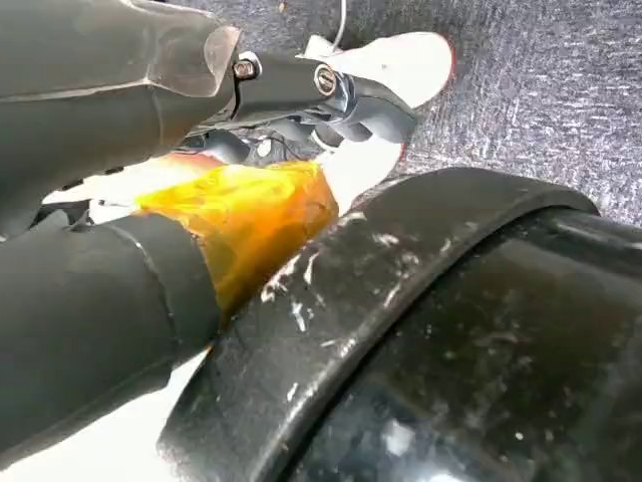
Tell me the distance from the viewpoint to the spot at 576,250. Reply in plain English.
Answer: It's 2.5 inches away.
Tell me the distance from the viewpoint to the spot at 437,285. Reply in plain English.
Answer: It's 2.3 inches away.
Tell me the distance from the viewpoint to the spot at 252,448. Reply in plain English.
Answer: It's 2.0 inches away.
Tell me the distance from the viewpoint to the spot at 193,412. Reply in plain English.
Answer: It's 2.3 inches away.
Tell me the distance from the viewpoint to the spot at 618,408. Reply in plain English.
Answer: It's 1.4 inches away.
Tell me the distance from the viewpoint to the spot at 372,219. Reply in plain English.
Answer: It's 2.7 inches away.
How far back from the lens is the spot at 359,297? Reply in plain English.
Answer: Depth: 2.2 inches.
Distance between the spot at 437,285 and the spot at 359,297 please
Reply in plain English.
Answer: I'd say 0.4 inches.
